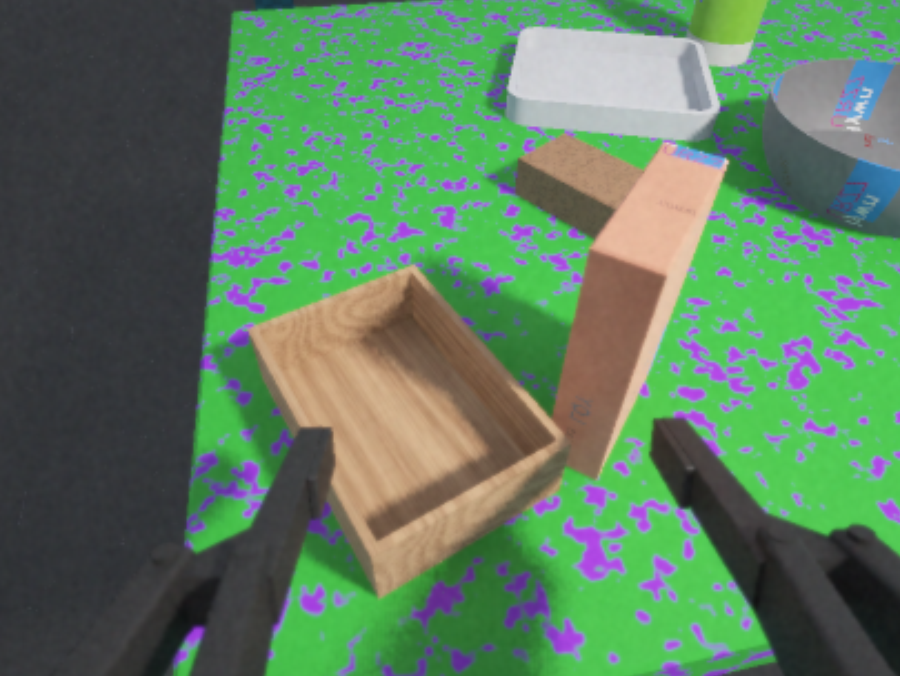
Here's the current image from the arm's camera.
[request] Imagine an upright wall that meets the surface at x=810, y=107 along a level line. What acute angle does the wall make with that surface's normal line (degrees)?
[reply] 67°
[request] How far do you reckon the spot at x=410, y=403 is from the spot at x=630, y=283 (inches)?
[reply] 4.1 inches
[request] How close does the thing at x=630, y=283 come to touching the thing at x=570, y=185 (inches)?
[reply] 2.6 inches
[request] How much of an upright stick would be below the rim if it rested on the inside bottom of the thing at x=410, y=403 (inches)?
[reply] 1.0 inches
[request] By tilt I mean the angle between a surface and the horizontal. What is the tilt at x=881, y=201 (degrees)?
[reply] 76°
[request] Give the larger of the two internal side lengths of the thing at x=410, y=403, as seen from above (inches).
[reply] 3.6 inches
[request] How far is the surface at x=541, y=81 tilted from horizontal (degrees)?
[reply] 0°
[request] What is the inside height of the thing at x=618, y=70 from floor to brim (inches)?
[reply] 0.5 inches
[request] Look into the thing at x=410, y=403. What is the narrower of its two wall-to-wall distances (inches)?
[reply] 2.4 inches
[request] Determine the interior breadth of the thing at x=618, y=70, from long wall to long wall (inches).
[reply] 4.1 inches
